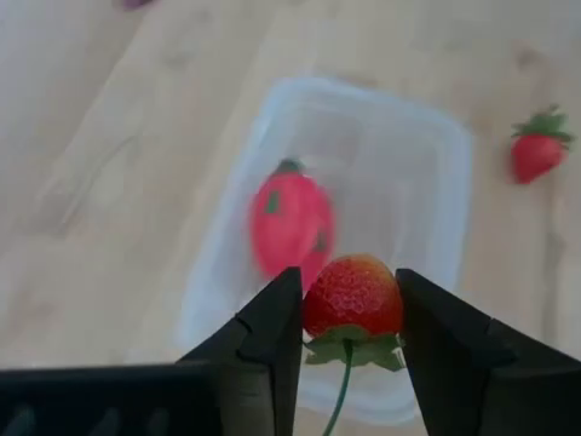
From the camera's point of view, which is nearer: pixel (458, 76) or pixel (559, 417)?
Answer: Pixel (559, 417).
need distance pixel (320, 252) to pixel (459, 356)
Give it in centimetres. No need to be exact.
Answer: 14 centimetres.
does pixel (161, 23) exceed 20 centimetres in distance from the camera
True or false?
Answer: True.
